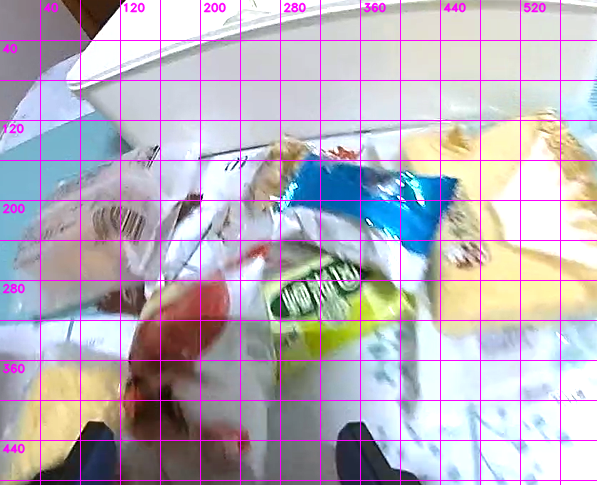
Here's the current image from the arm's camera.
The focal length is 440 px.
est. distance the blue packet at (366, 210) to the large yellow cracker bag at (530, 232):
6.7 cm
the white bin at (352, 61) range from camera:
20.4 cm
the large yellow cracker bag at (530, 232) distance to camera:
15.4 cm
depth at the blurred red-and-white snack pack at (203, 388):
12.1 cm
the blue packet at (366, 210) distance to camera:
15.7 cm
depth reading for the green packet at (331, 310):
17.0 cm
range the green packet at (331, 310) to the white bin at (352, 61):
12.3 cm
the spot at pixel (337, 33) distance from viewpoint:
19.0 cm
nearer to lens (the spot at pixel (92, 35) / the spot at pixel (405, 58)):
the spot at pixel (405, 58)
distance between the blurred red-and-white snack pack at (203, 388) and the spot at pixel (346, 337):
6.6 cm
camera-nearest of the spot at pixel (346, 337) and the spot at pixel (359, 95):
the spot at pixel (346, 337)
